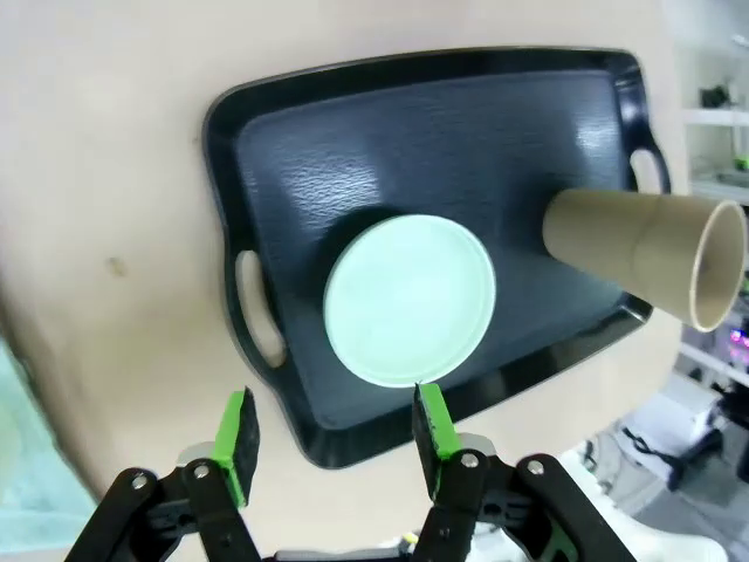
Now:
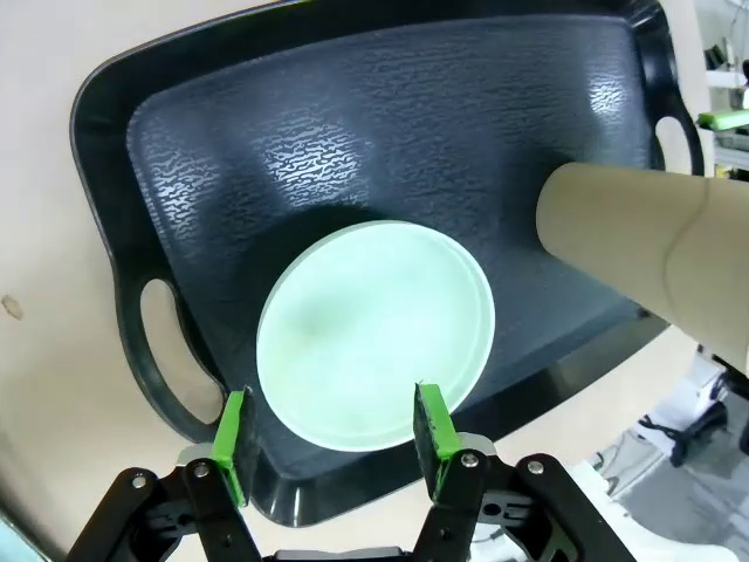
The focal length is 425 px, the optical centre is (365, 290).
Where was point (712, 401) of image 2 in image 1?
[708, 427]
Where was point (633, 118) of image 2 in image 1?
[611, 152]
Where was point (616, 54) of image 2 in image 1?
[599, 101]
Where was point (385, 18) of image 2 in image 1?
[425, 74]
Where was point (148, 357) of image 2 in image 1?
[242, 307]
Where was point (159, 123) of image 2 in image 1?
[262, 138]
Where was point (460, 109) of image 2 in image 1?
[475, 143]
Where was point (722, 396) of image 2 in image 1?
[719, 424]
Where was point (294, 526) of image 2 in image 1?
[331, 466]
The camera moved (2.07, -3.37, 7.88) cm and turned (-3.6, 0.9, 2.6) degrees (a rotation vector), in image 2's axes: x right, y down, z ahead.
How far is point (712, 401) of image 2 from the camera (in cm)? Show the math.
Same point in image 1: (708, 427)
Lens distortion: too large to triangulate
Depth by eye ≈ 150.6 cm
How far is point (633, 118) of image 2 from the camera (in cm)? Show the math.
Same point in image 1: (611, 152)
Lens distortion: too large to triangulate
Depth by eye ≈ 26.4 cm
